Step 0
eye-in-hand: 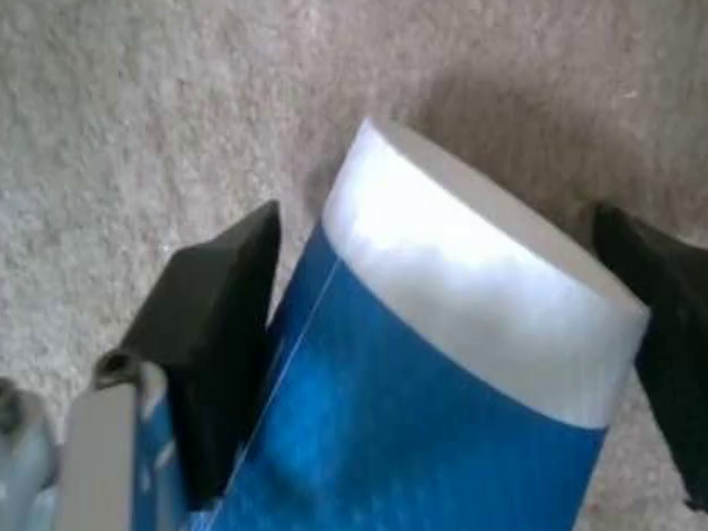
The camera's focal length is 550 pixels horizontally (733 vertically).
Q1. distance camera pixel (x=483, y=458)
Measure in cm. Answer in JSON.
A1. {"answer_cm": 9.5}

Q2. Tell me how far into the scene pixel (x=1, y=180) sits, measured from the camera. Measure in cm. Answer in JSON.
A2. {"answer_cm": 17.6}

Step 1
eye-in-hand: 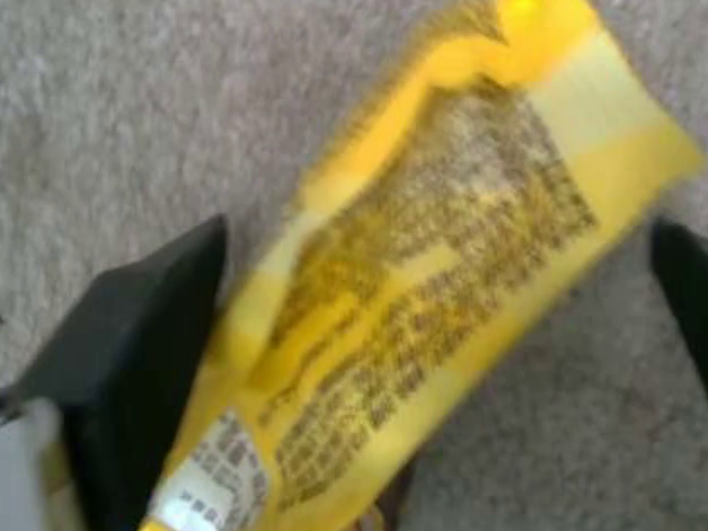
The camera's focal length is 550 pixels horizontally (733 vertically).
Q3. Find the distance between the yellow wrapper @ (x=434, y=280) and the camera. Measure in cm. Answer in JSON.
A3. {"answer_cm": 10.7}

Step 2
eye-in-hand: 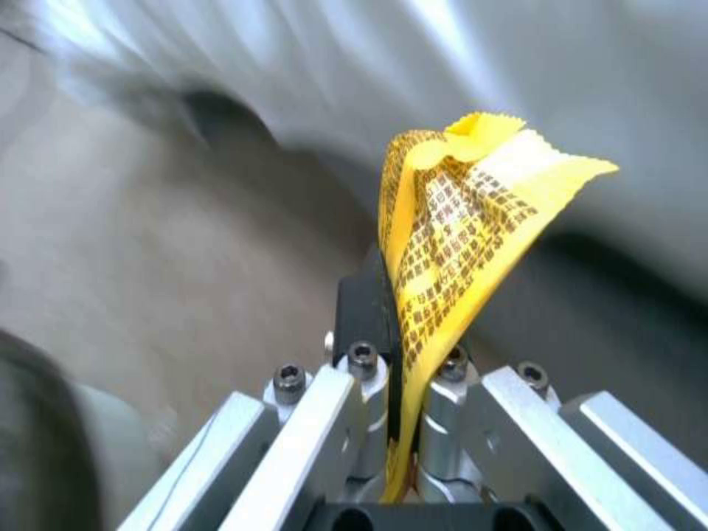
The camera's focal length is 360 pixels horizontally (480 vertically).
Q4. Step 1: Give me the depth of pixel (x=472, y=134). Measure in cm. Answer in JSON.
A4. {"answer_cm": 10.6}

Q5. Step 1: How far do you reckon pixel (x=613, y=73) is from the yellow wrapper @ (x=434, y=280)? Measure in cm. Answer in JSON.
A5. {"answer_cm": 4.5}

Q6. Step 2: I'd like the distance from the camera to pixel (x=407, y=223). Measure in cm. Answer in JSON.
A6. {"answer_cm": 12.1}

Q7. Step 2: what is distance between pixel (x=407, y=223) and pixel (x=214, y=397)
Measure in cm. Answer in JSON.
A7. {"answer_cm": 52.9}

